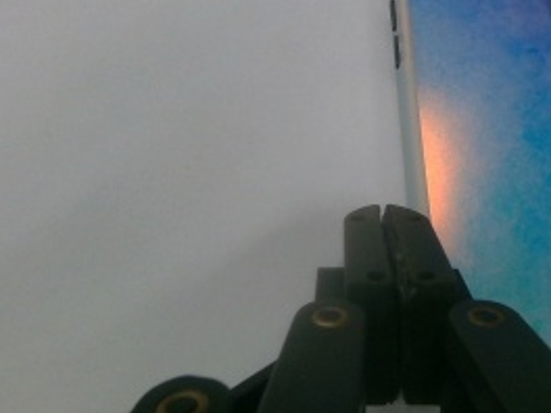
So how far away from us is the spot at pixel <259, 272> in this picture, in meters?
0.112 meters
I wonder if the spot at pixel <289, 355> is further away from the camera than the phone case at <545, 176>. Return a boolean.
False
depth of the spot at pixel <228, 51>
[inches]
5.4 inches
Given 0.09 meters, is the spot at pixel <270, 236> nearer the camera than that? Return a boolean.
False
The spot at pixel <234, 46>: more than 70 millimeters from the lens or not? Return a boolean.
True
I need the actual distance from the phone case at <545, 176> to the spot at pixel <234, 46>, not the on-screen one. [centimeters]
9.4 centimeters
